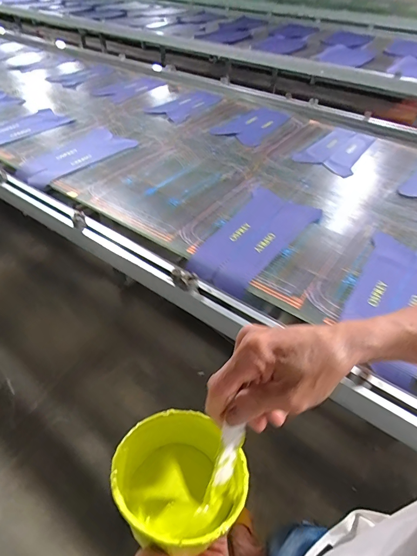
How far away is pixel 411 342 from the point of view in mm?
289

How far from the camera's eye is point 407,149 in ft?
3.952

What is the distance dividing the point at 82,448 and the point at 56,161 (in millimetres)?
1014

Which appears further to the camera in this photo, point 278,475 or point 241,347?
point 278,475

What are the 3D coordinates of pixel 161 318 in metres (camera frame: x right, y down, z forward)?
(-0.212, 0.180, 1.509)

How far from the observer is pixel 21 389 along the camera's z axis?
1290 millimetres

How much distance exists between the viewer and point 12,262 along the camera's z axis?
1.709 m

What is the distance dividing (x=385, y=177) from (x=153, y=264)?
0.833 metres

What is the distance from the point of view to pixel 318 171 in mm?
1145

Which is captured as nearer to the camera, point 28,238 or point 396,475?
point 396,475

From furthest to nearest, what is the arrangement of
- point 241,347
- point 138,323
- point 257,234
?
point 138,323
point 257,234
point 241,347

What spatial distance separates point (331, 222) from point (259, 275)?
0.302 m

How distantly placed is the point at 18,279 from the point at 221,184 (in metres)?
1.168

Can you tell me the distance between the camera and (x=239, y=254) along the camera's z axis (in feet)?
2.825

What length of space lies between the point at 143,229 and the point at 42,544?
0.982m

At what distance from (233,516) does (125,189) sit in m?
0.959

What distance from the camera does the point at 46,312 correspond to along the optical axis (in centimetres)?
155.2

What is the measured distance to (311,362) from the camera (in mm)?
250

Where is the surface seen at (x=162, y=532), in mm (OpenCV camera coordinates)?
(-39, 217, 287)

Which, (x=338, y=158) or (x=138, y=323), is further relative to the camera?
(x=138, y=323)

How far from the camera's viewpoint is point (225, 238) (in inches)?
35.57

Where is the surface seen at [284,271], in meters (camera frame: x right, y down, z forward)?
(0.187, -0.015, 0.825)

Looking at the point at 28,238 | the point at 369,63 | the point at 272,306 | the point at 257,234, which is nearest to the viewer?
the point at 272,306
